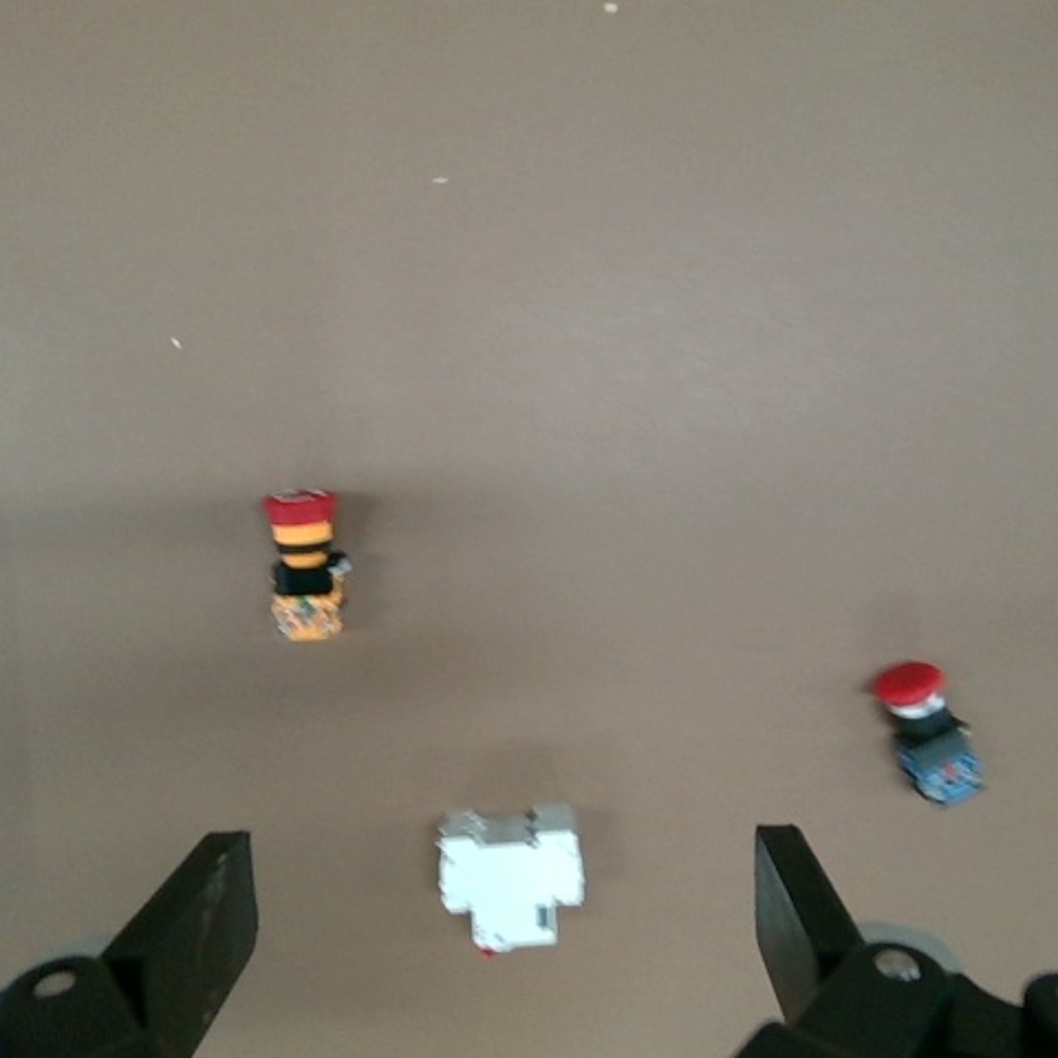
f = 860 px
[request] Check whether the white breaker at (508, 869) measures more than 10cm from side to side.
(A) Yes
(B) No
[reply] B
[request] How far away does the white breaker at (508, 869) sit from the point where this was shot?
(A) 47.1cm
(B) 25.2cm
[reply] A
